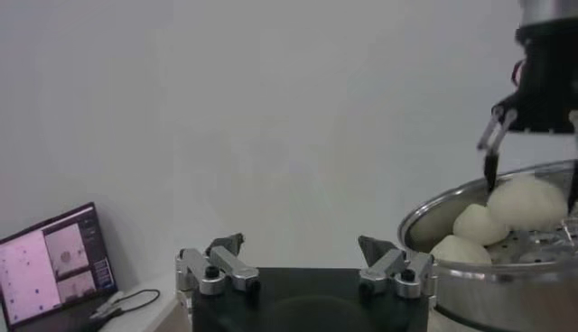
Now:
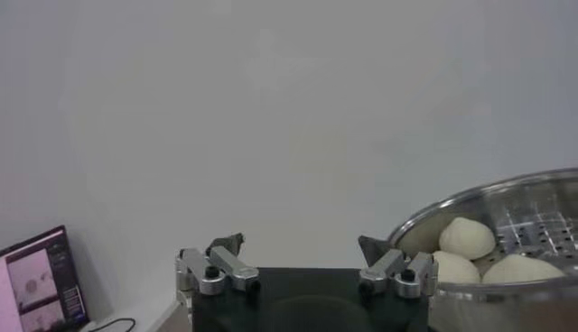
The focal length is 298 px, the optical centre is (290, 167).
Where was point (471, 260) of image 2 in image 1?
[485, 245]
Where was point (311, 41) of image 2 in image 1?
[331, 26]
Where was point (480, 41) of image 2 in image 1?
[506, 27]
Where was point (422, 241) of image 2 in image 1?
[436, 226]
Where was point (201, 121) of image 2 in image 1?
[222, 105]
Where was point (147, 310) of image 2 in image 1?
[170, 282]
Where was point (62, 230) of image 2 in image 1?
[92, 207]
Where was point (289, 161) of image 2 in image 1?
[306, 145]
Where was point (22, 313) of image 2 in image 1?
[58, 280]
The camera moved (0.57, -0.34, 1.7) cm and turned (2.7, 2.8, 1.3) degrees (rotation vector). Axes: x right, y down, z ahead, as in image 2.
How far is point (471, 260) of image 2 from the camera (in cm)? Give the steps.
Match in image 1: (485, 245)
Lens distortion: small
With the camera's turn undone = (485, 245) rotated by (-2.7, -2.8, -1.3) degrees = (469, 253)
Shift in y = 253 − 260 = -7 px, too small to triangulate
Estimated depth ≈ 43.0 cm
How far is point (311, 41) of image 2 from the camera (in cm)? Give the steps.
Match in image 1: (331, 26)
Lens distortion: small
With the camera's turn undone = (331, 26) rotated by (-2.7, -2.8, -1.3) degrees = (313, 43)
Shift in x = 313 − 311 = 2 px, too small to triangulate
Estimated depth ≈ 65.7 cm
